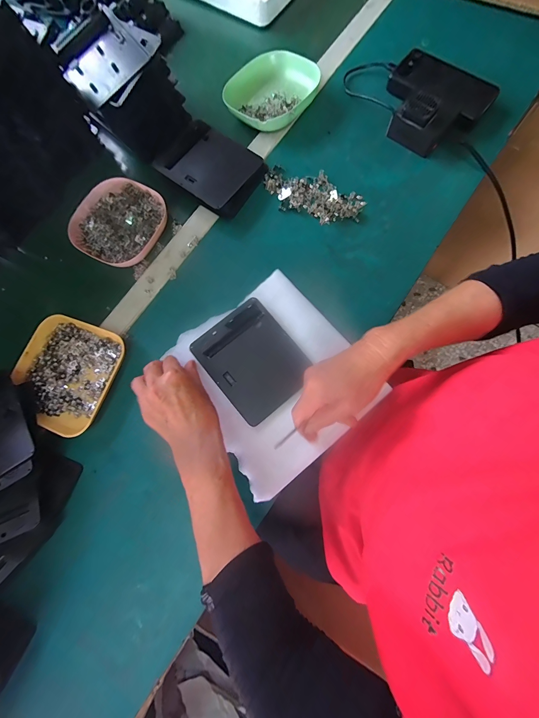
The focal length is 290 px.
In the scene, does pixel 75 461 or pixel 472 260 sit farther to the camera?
pixel 472 260

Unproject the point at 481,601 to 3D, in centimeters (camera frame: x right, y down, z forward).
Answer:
(13.3, 15.3, 18.4)

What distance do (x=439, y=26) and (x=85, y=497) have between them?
945 millimetres

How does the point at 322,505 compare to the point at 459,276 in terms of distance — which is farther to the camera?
the point at 459,276

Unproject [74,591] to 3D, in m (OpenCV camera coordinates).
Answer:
(-0.232, 0.276, 0.348)

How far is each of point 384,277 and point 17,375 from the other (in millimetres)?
529

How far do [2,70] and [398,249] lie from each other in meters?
0.554

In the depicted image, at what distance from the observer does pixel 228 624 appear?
0.242m

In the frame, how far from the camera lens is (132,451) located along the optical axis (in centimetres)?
39.4

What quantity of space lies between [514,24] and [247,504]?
0.895m

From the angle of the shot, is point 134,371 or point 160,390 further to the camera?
point 134,371

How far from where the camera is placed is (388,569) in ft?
0.827

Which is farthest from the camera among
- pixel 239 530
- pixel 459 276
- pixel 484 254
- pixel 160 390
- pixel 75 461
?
pixel 459 276

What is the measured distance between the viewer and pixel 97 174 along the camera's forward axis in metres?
0.507

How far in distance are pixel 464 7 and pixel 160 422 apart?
2.787 ft

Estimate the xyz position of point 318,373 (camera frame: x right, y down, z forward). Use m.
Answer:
(0.048, 0.014, 0.289)

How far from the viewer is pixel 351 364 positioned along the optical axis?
28.9 cm

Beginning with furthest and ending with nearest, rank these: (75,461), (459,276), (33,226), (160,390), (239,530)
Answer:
(459,276)
(33,226)
(75,461)
(160,390)
(239,530)

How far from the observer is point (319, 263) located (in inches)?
16.70

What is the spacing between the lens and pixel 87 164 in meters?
0.491

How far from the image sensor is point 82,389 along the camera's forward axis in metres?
0.400

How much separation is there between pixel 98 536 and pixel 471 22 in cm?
100.7

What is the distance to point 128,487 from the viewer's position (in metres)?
0.384
